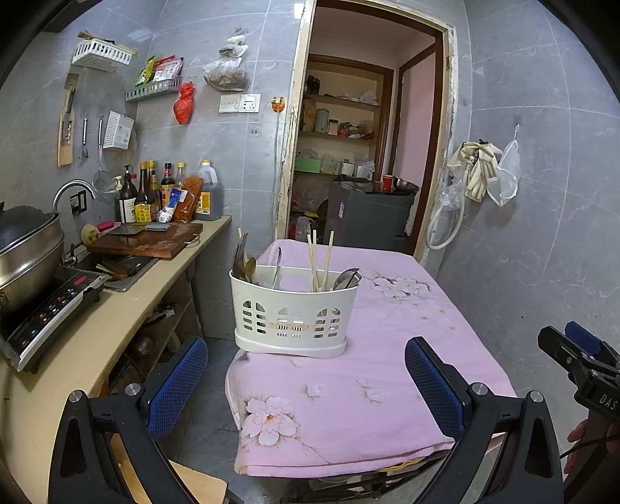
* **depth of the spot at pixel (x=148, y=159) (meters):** 0.852
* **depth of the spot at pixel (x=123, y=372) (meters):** 0.500
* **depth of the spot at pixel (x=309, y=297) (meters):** 0.315
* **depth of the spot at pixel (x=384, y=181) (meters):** 1.444
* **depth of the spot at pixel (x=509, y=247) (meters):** 0.641
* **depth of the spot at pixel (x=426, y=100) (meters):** 1.190
